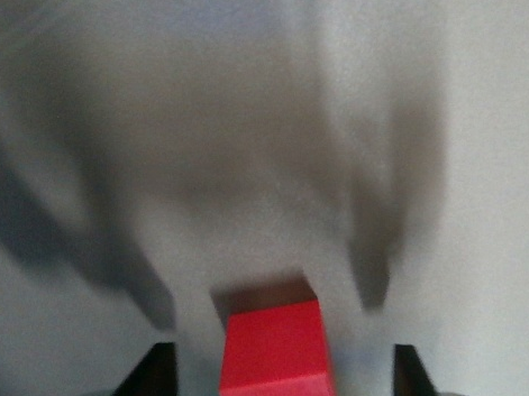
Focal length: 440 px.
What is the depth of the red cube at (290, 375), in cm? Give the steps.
True size ≈ 3.4 cm
Edge pixels: (219, 388), (330, 369)
Size in pixels = √((330 - 219)² + (388 - 369)²) = 113 px
Depth = focal length × true size / size in pixels = 440 × 3.4 / 113 = 13.2 cm
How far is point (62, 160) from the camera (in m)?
0.127
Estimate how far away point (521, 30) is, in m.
0.117
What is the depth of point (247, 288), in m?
0.156
